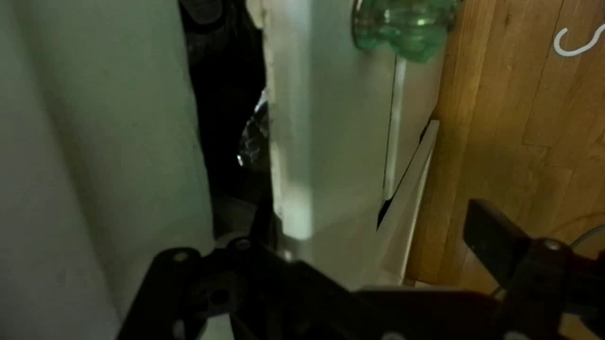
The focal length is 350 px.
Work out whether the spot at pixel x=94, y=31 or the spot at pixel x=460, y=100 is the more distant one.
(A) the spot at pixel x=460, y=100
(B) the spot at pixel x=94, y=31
(A)

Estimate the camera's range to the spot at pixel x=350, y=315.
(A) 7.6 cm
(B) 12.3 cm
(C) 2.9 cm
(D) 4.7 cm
(A)

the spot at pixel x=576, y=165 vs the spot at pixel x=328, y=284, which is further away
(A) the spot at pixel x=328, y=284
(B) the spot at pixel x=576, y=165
(B)

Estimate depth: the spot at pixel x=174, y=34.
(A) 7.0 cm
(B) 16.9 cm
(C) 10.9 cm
(C)

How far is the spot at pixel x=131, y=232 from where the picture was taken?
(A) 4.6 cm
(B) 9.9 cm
(B)

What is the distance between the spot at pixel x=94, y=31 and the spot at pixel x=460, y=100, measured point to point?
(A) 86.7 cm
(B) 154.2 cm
(A)

